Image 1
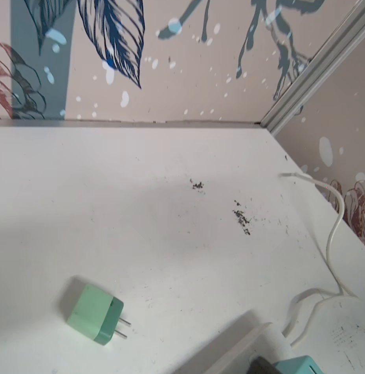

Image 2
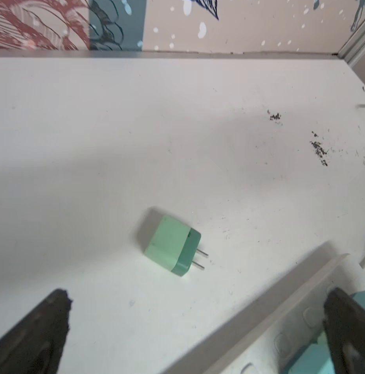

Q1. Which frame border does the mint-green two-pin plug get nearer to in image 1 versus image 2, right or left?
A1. left

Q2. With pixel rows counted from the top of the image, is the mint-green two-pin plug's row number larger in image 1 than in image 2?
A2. yes

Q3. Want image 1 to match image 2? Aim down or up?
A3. down

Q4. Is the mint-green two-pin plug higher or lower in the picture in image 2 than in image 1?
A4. higher

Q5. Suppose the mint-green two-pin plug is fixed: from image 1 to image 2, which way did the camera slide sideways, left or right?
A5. left

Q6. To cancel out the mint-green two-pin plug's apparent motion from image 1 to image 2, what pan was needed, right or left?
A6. right

